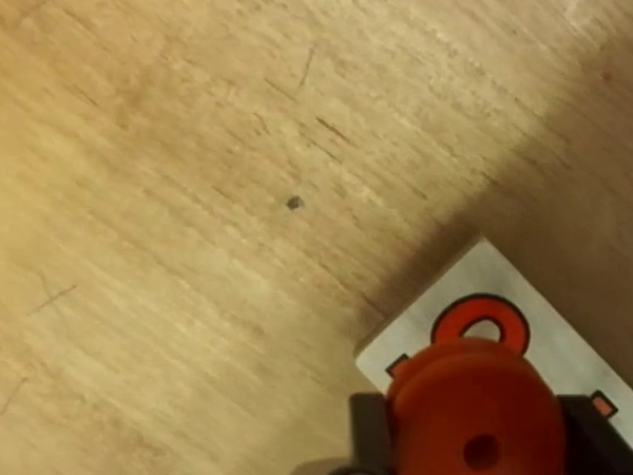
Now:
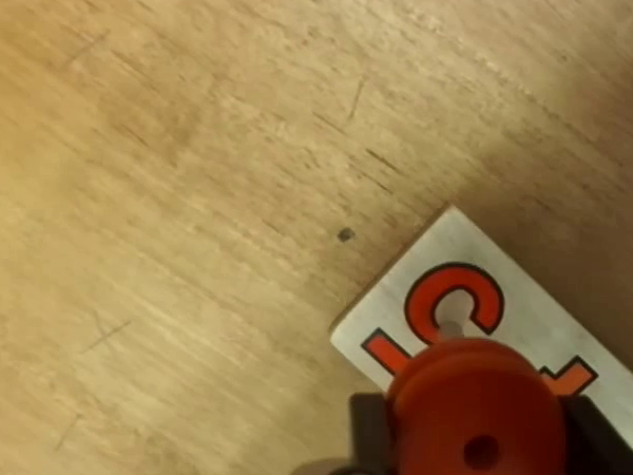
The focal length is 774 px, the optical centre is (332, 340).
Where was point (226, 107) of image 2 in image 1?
[177, 70]
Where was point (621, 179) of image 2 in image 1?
[568, 156]
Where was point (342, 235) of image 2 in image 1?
[291, 204]
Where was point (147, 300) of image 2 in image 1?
[95, 263]
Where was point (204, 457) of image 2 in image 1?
[149, 425]
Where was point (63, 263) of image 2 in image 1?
[12, 223]
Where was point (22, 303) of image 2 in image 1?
out of view
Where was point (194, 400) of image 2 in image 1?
[140, 367]
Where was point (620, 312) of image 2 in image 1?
[565, 290]
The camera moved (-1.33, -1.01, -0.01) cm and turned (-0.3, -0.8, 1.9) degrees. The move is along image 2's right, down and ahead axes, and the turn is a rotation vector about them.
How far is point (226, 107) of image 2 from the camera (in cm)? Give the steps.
Same point in image 1: (177, 70)
Lens distortion: small
Without the rotation = (177, 70) rotated by (0.3, 0.8, -1.9) degrees = (179, 71)
Parallax in x = 179 − 226 = -47 px
Pixels from centre = 179 − 332 = -153 px
Depth = (focal length × move right − pixels from centre × move ahead) ÷ parallax = (774 × (-1.33) − (-153) × (-0.01)) ÷ (-47) = (-1029.42 − 1.53) ÷ (-47) = -1030.95 ÷ (-47) = 21.9 cm
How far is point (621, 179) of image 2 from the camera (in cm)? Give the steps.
Same point in image 1: (568, 156)
Lens distortion: small
Without the rotation = (568, 156) rotated by (0.3, 0.8, -1.9) degrees = (574, 143)
Parallax in x = 574 − 621 = -47 px
Pixels from centre = 574 − 332 = 242 px
Depth = (focal length × move right − pixels from centre × move ahead) ÷ parallax = (774 × (-1.33) − 242 × (-0.01)) ÷ (-47) = (-1029.42 − (-2.42)) ÷ (-47) = -1027 ÷ (-47) = 21.9 cm
